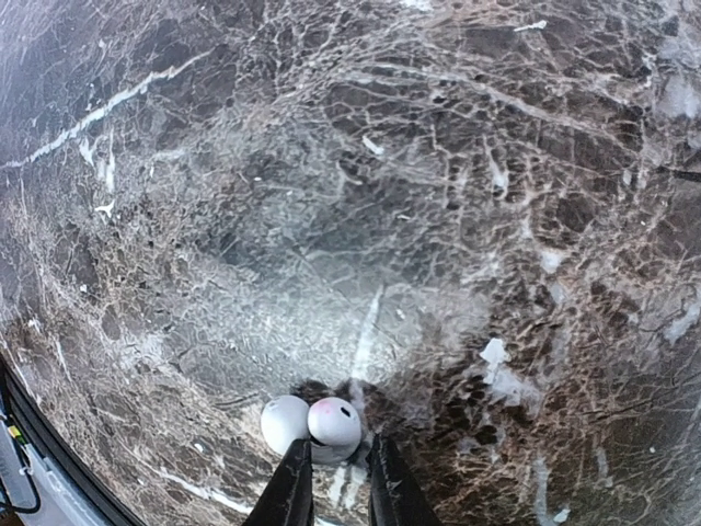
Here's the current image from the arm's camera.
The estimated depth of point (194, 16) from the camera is 11 cm.
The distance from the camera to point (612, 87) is 6 cm.
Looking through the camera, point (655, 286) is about 6 cm away.
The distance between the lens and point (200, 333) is 12 cm.
